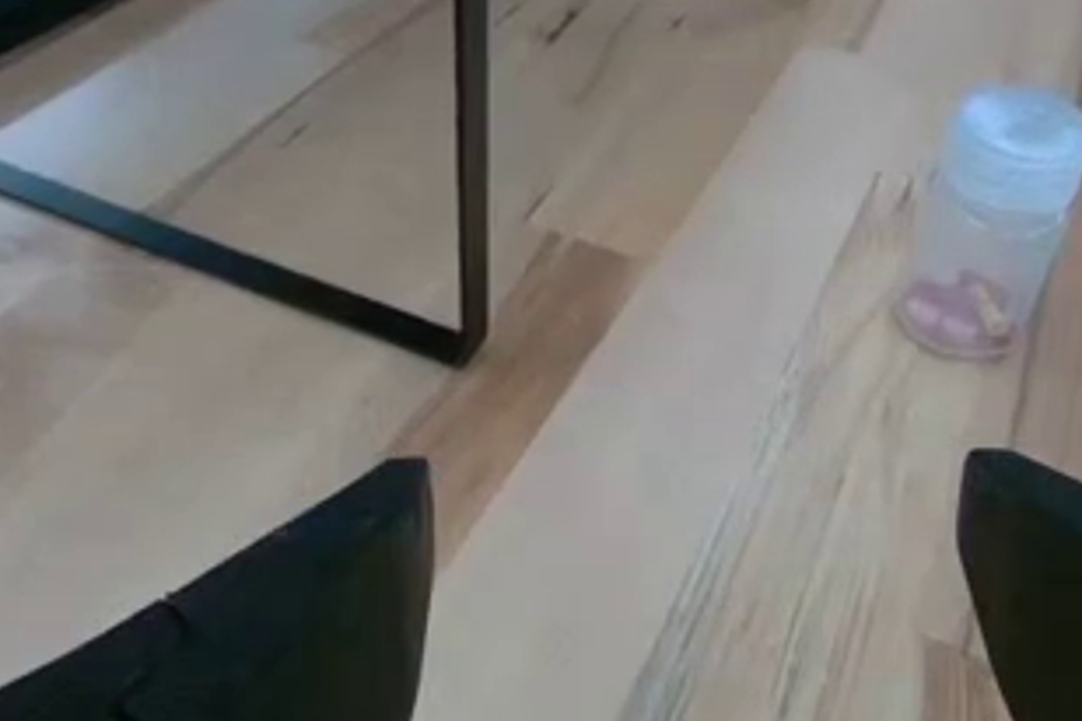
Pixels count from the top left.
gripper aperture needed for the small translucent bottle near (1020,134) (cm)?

3.3 centimeters or so.

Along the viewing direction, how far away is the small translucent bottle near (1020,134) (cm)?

25.9 centimeters or so.

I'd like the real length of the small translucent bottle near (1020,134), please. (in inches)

2.7 inches, roughly.

